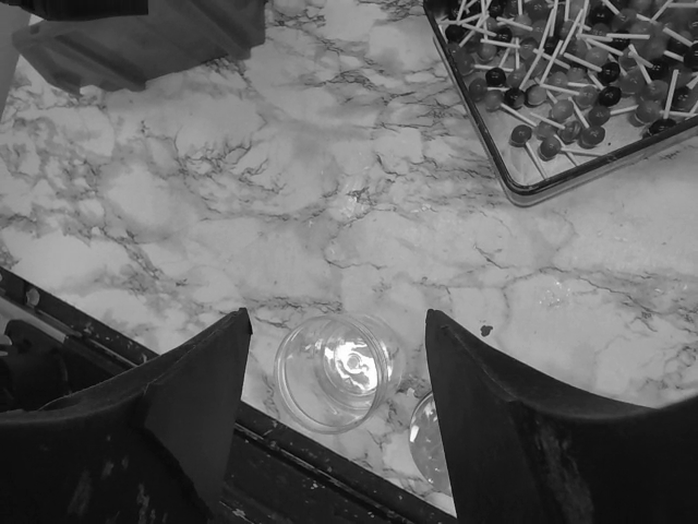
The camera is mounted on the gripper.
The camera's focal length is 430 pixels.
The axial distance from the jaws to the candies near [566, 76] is 210 mm.
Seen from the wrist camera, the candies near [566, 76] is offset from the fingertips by 157 mm to the right.
